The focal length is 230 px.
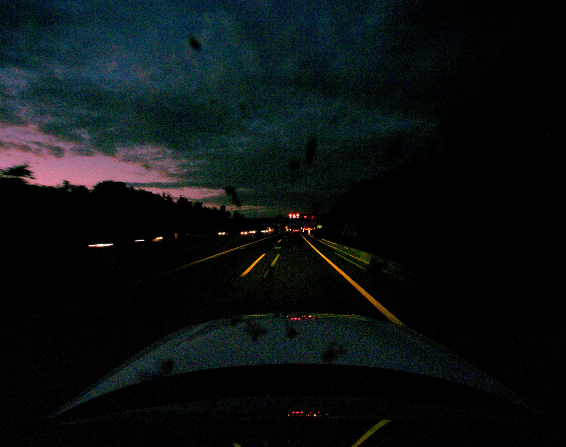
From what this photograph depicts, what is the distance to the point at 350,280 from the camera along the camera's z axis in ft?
20.8

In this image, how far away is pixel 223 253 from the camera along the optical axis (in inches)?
578

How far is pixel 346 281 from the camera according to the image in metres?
6.41

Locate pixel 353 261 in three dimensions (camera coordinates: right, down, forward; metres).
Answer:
(3.13, 1.68, 9.90)

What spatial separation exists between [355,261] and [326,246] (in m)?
8.49

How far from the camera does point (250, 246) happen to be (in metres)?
19.9

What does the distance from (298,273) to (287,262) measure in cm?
245

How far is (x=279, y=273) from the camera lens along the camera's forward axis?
7710 millimetres

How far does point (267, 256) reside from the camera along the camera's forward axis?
1284 centimetres

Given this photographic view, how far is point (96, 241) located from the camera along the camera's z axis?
37.6m

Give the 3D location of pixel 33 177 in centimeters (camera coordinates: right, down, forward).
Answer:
(-4073, -742, 3803)

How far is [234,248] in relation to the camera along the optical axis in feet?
60.5

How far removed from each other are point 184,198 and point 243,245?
64848 mm

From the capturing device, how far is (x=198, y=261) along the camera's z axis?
10980 millimetres

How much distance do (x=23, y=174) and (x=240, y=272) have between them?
48781 mm

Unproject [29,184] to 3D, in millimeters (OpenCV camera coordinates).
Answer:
(-39858, -6055, 36619)
